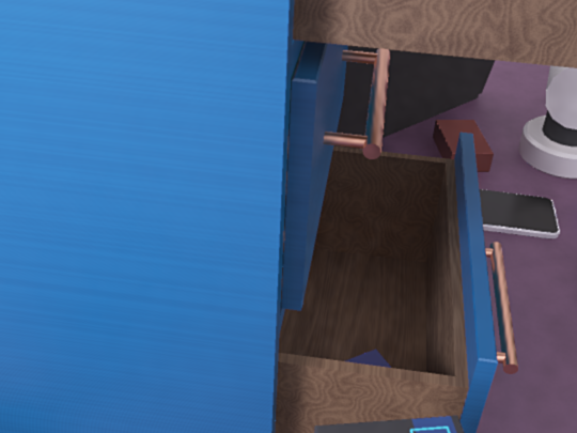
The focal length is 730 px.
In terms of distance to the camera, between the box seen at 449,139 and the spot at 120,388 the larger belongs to the box seen at 449,139.
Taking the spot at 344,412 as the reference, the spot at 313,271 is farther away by 236 mm.
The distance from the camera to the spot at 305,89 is 345 mm.
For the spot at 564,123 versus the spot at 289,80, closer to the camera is the spot at 289,80.
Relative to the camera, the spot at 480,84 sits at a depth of 1054 mm.
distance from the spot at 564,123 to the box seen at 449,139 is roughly 138 mm
